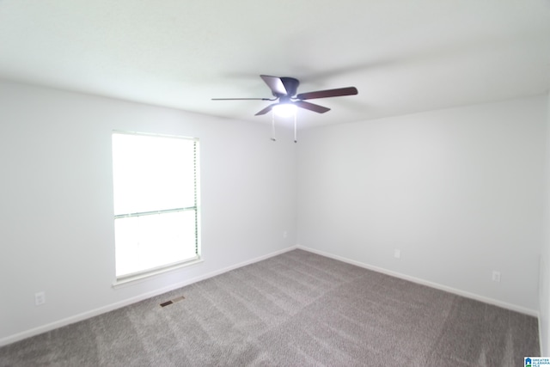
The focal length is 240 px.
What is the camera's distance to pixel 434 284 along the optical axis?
336 cm

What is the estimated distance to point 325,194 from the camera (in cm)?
458

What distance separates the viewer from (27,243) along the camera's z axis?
2.35 metres

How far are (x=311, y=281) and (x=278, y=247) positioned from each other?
1.30m

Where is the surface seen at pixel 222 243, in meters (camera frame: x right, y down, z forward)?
(-0.85, 0.96, 3.86)

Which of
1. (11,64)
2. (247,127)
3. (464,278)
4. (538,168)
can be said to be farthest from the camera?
(247,127)

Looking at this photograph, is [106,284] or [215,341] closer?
[215,341]

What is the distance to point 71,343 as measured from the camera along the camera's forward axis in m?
2.27

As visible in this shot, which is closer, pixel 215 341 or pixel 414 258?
pixel 215 341

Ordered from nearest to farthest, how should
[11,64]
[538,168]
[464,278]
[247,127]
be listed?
1. [11,64]
2. [538,168]
3. [464,278]
4. [247,127]

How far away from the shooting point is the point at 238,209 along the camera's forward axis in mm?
4059

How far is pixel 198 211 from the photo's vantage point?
360cm

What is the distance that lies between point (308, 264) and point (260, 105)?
109 inches

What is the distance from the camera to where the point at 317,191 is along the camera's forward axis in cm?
471

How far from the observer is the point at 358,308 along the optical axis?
287 centimetres

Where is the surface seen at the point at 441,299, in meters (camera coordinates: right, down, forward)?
(2.09, 1.46, 3.03)

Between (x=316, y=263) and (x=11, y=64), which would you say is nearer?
(x=11, y=64)

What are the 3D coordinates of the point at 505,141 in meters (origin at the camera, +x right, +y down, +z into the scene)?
(2.70, -0.49, 2.82)

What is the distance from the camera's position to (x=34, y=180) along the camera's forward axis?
2.36 m

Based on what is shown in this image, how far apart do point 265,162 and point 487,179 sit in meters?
3.16

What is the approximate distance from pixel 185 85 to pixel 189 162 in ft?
4.55

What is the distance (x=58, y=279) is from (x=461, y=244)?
4733 millimetres

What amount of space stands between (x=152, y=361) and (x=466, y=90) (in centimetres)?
393
